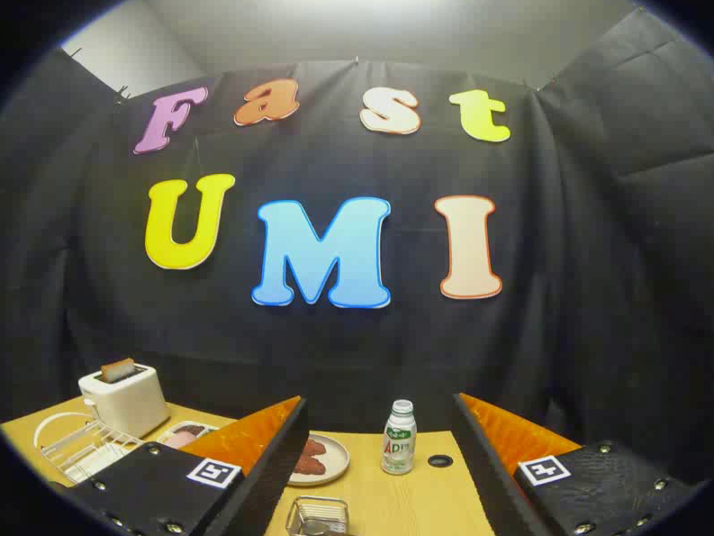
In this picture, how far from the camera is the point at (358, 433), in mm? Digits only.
627
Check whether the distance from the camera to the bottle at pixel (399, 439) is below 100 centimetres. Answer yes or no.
yes
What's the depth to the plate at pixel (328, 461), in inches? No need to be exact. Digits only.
18
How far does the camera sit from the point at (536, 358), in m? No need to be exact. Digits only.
0.64
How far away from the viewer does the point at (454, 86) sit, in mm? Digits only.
760
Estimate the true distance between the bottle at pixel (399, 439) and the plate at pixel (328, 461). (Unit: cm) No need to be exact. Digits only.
18
